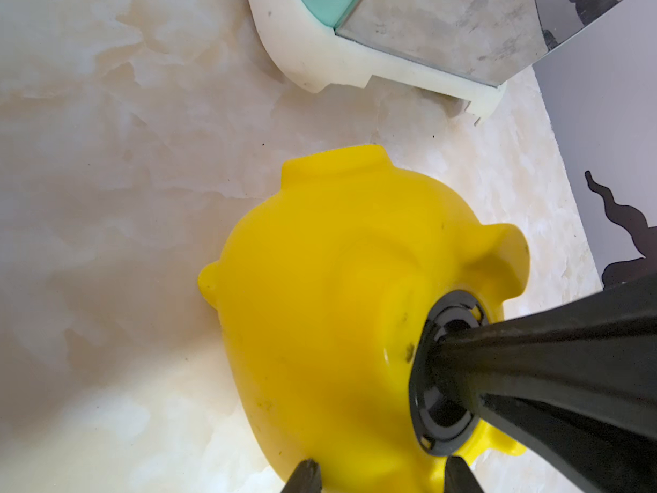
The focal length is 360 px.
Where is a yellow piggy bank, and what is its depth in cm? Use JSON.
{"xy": [328, 278], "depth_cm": 9.0}
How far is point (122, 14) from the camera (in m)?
0.149
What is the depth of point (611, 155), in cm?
44.3
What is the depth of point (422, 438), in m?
0.100
